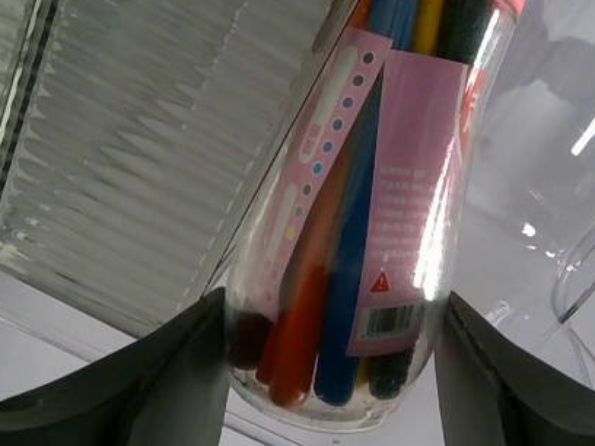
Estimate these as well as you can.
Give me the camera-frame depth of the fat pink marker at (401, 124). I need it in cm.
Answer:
10.3
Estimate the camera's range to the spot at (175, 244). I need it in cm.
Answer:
13.1
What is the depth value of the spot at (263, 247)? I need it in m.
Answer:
0.113
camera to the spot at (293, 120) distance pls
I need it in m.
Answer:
0.111
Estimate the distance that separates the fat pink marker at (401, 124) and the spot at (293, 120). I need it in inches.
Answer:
0.8
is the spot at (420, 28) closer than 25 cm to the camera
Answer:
Yes
